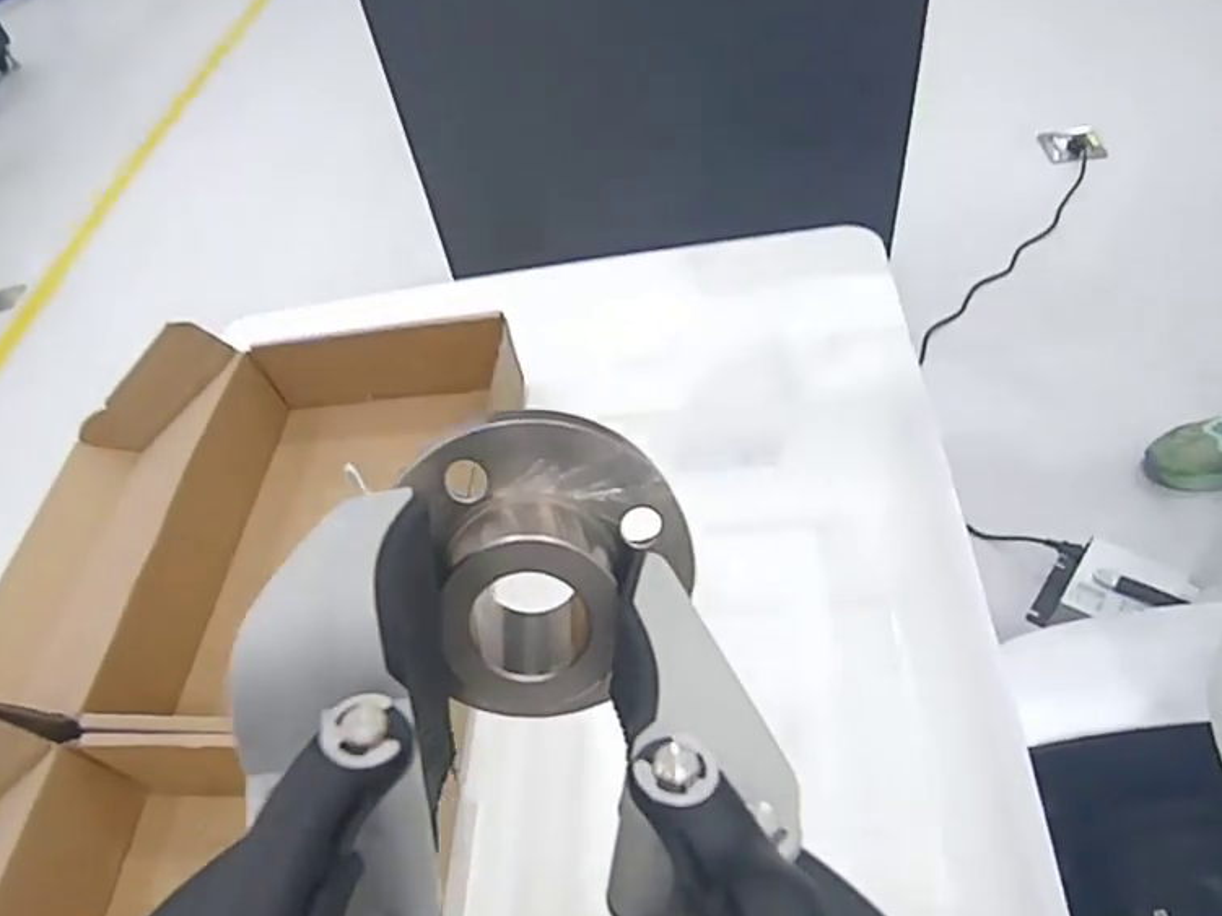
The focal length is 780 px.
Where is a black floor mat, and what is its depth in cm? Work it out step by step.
Position in the image: (627, 2)
Opposite edges: (379, 57), (925, 20)
Apparent size = sqrt((925 - 379)^2 + (57 - 20)^2) = 547 px
Physical size ≈ 72.8 cm
Distance from the camera = focal length * physical size / apparent size = 780 * 72.8 / 547 = 103.8 cm
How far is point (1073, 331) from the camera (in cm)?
140.8
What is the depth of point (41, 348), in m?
2.122
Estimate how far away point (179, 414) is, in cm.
67.1
